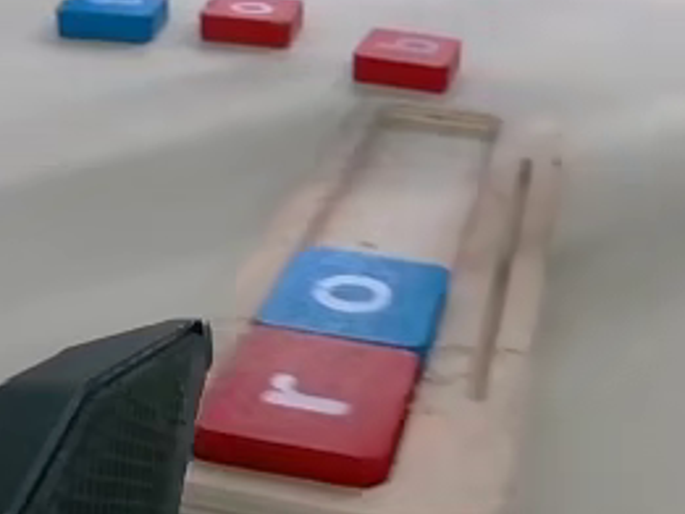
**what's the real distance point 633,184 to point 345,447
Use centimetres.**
15.3 cm

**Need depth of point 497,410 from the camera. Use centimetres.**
18.5 cm

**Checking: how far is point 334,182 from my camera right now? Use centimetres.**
27.4 cm

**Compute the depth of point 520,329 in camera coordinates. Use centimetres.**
20.8 cm

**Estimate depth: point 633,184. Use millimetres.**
284 mm

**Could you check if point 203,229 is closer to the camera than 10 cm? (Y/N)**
N

